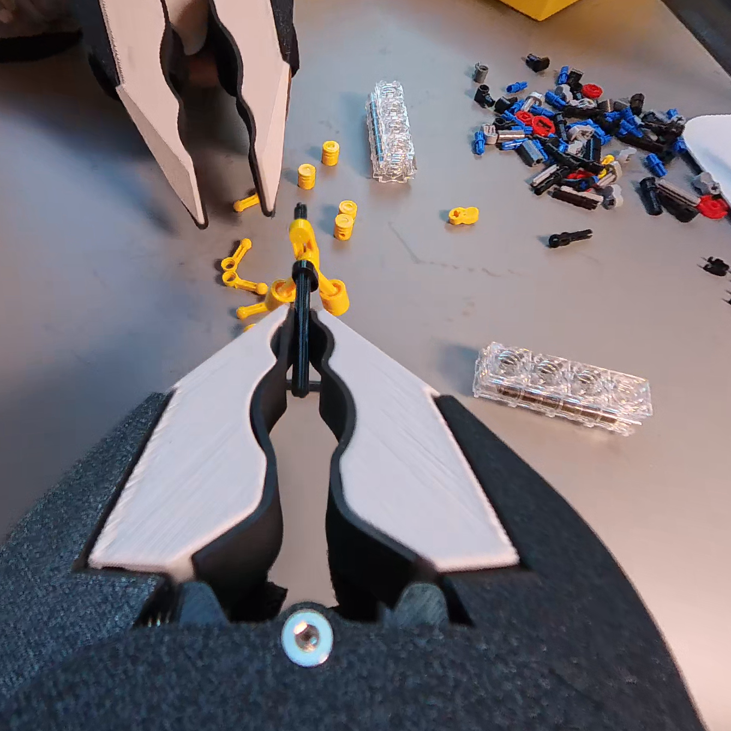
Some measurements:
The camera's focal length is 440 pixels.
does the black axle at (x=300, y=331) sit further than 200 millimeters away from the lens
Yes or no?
no
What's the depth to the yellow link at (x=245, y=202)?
approximately 228 millimeters
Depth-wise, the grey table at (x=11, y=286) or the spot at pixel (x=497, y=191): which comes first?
the grey table at (x=11, y=286)
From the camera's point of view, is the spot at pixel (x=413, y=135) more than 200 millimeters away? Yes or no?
yes
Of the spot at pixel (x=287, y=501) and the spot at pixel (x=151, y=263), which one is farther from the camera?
the spot at pixel (x=151, y=263)
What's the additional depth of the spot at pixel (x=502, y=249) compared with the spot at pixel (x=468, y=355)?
approximately 33 millimeters
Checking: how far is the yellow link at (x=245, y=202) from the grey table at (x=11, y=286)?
approximately 122 millimeters
